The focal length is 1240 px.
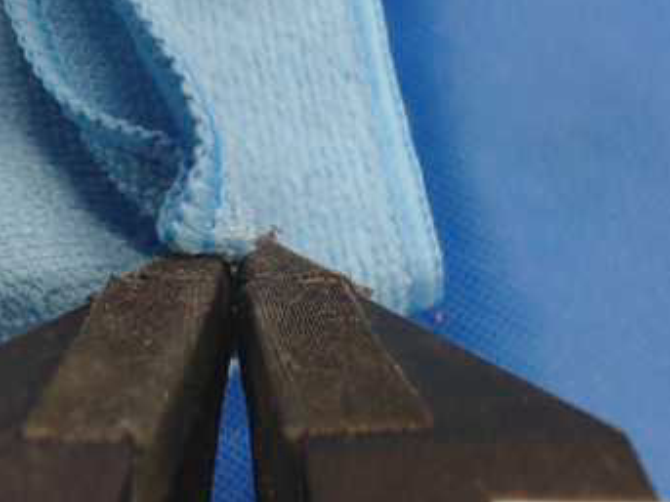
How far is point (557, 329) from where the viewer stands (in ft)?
0.660

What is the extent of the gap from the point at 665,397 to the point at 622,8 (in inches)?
2.56

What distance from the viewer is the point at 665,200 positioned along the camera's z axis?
0.206 m

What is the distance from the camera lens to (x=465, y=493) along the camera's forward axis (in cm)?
8.1

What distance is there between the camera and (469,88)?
0.208 meters

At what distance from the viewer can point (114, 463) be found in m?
0.081

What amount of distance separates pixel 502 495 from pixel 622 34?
0.479 ft

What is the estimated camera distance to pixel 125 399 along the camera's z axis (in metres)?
0.092

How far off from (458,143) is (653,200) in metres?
0.033

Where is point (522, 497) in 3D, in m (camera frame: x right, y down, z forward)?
(0.012, 0.016, 0.080)

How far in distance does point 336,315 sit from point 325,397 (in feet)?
0.095

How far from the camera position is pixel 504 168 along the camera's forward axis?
0.206m

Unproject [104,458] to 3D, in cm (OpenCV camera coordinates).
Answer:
(-1.5, 1.4, 8.1)

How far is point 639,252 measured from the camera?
0.669ft

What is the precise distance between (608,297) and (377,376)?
0.343 feet

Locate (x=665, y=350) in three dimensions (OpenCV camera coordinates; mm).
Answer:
(51, 16, 200)

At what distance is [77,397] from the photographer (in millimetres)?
93
